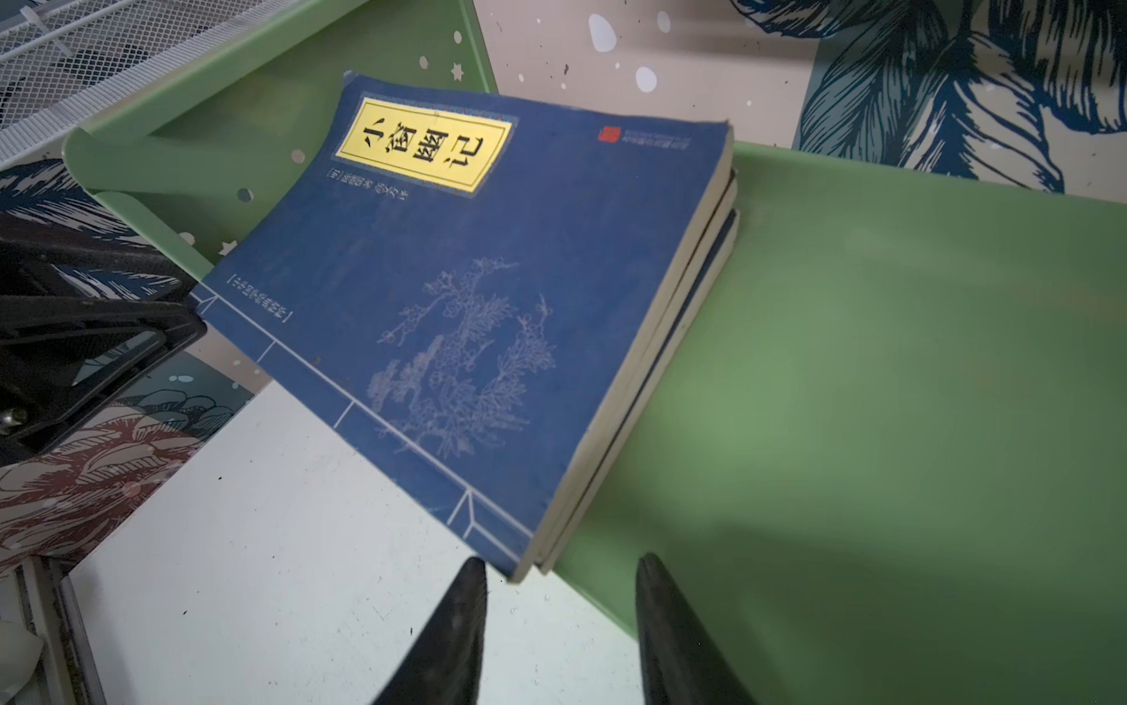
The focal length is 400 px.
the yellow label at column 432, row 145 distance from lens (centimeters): 15.8
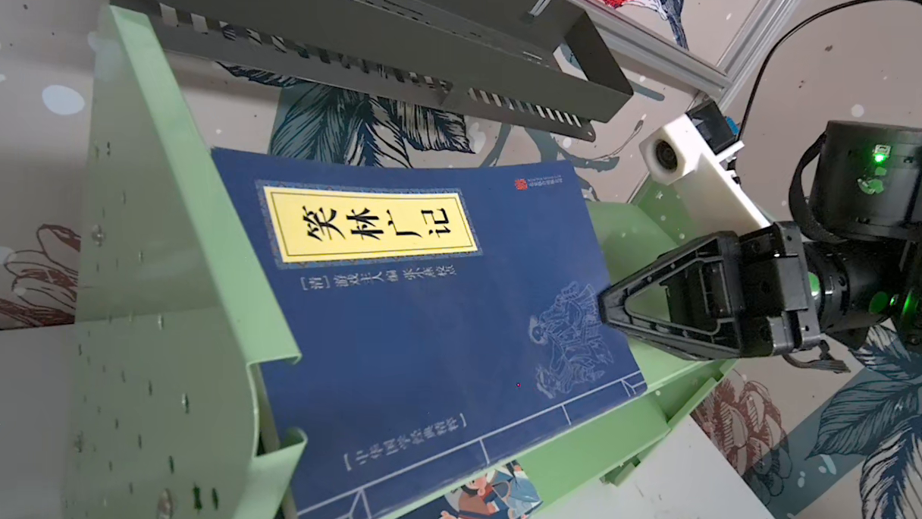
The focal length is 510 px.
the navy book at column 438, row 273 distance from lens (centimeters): 22.6
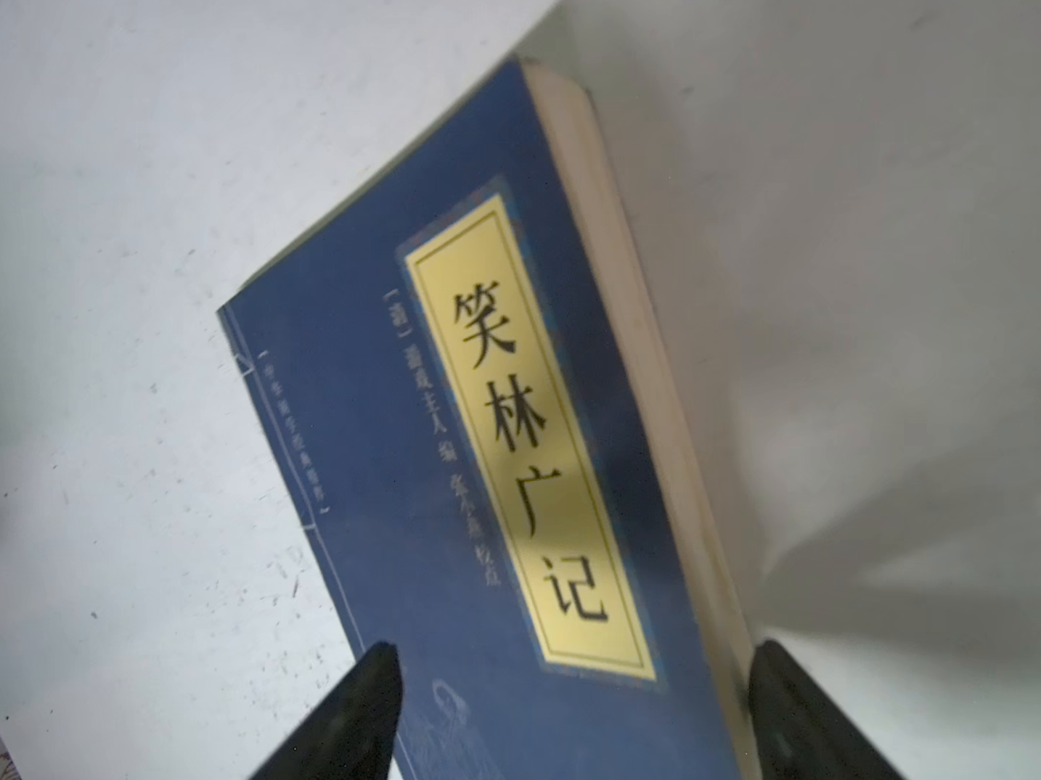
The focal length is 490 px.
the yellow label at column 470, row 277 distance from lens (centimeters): 9.5
